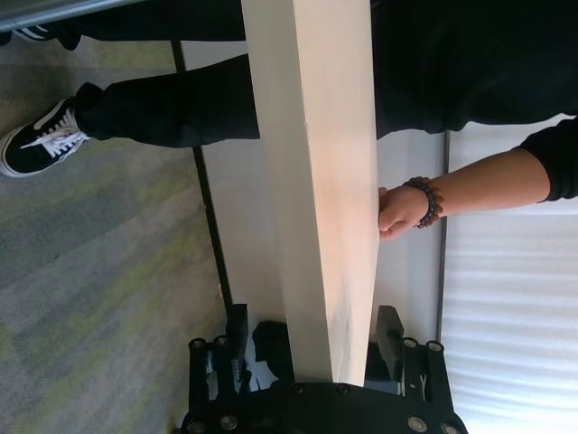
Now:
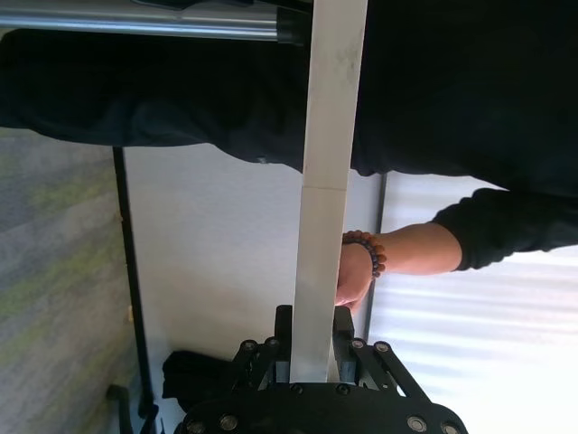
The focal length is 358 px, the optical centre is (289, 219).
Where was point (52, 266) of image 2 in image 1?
[158, 250]
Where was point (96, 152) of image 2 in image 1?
[179, 151]
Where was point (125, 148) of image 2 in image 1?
[202, 145]
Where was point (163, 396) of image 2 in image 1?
[256, 360]
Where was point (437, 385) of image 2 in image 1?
[519, 345]
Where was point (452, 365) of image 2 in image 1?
[533, 324]
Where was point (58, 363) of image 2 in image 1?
[170, 331]
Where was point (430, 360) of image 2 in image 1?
[509, 320]
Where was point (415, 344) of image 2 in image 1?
[492, 305]
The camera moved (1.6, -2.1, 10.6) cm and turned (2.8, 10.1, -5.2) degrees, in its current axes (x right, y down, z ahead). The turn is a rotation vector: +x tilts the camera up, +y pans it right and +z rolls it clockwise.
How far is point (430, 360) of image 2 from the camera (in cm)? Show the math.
Same point in image 1: (509, 320)
Lens distortion: small
With the camera's turn undone = (509, 320) rotated by (-2.8, -10.1, 5.2) degrees = (423, 345)
Parallax in y = 345 - 360 = -15 px
Pixels from centre = 345 - 219 = 126 px
Depth = (focal length * move down - pixels from centre * move ahead) / parallax = (358 * (-2.1) - 126 * 10.6) / (-15) = (-751.8 - 1335.6) / (-15) = -2087.4 / (-15) = 139.2 cm
